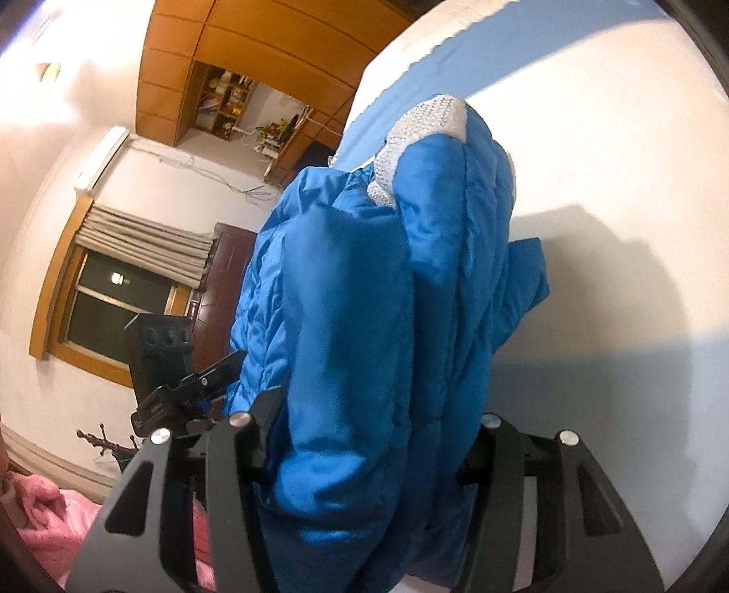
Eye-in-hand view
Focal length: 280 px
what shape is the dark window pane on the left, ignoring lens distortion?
roughly rectangular
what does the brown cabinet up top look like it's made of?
It looks like wood or a wood-finish panel.
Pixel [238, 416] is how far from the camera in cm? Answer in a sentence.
The camera sees pixel [238, 416] at a depth of 7.5 centimetres.
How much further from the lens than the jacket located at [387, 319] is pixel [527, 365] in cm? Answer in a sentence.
The additional distance from the camera to pixel [527, 365], beyond the jacket located at [387, 319], is 9.7 centimetres.
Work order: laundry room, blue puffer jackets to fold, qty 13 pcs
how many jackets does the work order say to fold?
13 pcs
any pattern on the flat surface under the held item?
Yes, it has wide blue and off-white stripes.
